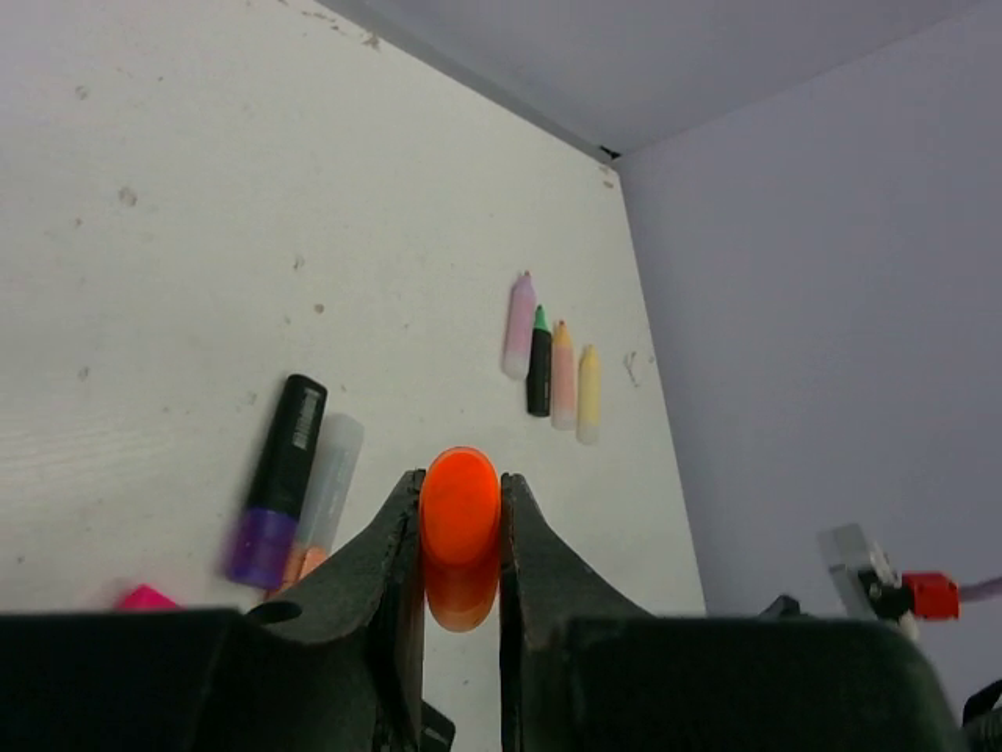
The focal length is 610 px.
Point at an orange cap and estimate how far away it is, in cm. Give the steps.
Location: (461, 505)
Edges: (461, 447), (461, 632)
Span in the image = 632 - 447 = 185 px
True span ≈ 3.7 cm
Depth = focal length * true span / span in the image = 610 * 3.7 / 185 = 12.2 cm
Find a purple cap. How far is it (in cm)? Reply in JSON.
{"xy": [260, 550], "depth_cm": 27.5}
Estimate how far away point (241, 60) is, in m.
0.335
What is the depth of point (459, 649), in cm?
39.1
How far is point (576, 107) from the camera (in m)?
0.692
